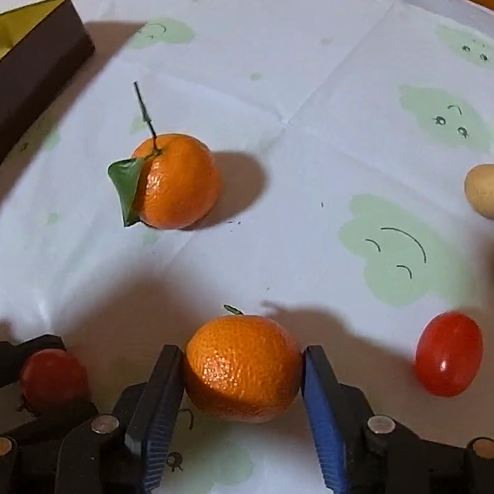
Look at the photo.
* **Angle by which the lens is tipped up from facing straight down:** 25°
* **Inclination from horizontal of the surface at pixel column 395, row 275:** 0°
